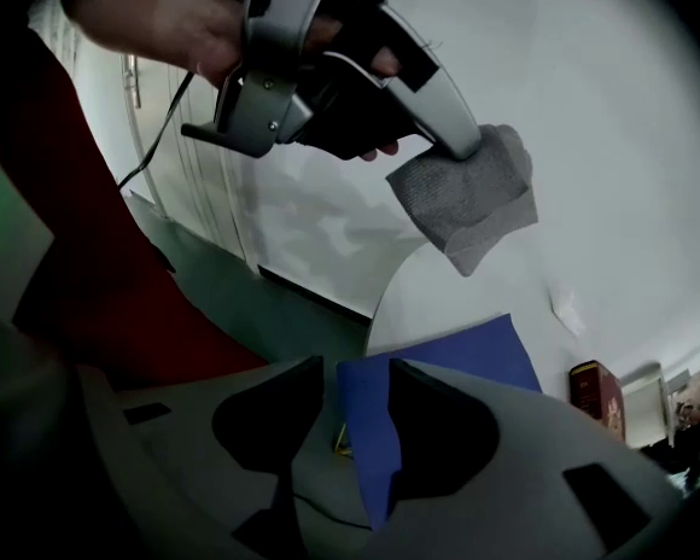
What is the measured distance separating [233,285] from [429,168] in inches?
37.21

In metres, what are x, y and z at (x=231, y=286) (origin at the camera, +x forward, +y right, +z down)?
(0.811, -0.583, 0.037)

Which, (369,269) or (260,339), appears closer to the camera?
(369,269)

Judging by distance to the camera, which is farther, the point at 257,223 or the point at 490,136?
the point at 257,223

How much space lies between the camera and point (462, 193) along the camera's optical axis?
0.12m

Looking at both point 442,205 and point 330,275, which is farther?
point 330,275

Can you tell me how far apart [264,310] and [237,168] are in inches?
23.20

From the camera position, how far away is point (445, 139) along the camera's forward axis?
101mm

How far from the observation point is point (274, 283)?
0.86m

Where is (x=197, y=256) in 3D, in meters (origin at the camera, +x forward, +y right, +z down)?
(0.849, -0.854, -0.122)

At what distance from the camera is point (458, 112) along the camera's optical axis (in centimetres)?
8.7

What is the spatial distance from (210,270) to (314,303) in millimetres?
580

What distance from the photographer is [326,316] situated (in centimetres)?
82.8

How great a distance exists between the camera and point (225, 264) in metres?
0.85

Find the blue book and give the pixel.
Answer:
[445,360]

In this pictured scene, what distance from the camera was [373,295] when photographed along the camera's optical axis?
69.4 centimetres

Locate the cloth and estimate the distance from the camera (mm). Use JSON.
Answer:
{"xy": [466, 204], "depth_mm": 120}

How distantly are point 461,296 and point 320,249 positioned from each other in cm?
50.0

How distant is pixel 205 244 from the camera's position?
2.910 feet
